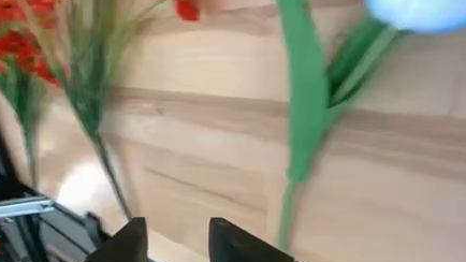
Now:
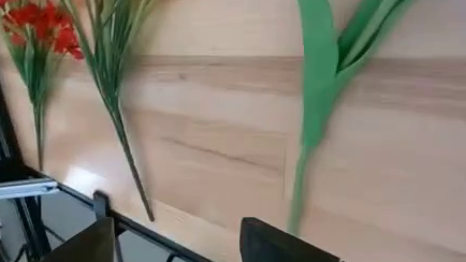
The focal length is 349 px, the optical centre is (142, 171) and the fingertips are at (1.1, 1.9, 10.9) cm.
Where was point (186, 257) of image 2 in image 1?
out of view
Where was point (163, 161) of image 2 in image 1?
[147, 190]
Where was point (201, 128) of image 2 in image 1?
[182, 161]
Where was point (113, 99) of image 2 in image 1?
[92, 128]
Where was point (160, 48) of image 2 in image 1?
[136, 82]
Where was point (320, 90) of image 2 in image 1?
[308, 127]
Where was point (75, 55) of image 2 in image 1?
[55, 83]
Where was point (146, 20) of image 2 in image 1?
[122, 54]
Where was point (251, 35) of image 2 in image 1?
[226, 76]
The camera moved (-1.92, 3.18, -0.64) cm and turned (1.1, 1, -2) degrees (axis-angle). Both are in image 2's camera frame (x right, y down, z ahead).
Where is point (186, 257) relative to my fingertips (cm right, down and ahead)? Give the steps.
Match in image 1: out of view, so can't triangulate
Depth by eye ~ 34.5 cm
Right of the camera = (x - centre x) * depth / focal length = (186 - 142) * 34.5 / 349 = 4.3 cm
Down from the camera = (y - centre y) * depth / focal length = (257 - 171) * 34.5 / 349 = 8.5 cm
Offset = (right, down, depth) - fingertips = (4.3, 8.5, 34.5) - (1.1, 1.9, 10.9) = (3.2, 6.6, 23.6) cm
Between the fingers? no
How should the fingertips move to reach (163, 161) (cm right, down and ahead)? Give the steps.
Match in image 1: (147, 190)
Lens distortion: small
With the camera's turn undone = (147, 190) rotated by (-1.1, -1, 2) degrees = (140, 197)
Disparity in y = 197 - 161 = 36 px
Pixels from centre = 197 - 171 = 26 px
Depth = (focal length * move down - pixels from centre * move ahead) / disparity = (349 * 3.18 - 26 * (-0.64)) / 36 = (1109.82 - (-16.64)) / 36 = 1126.46 / 36 = 31.3 cm
Right of the camera = (x - centre x) * depth / focal length = (163 - 142) * 31.3 / 349 = 1.9 cm
Down from the camera = (y - centre y) * depth / focal length = (161 - 171) * 31.3 / 349 = -0.9 cm
Offset = (right, down, depth) - fingertips = (1.9, -0.9, 31.3) - (1.1, 1.9, 10.9) = (0.8, -2.8, 20.4) cm
Between the fingers? no
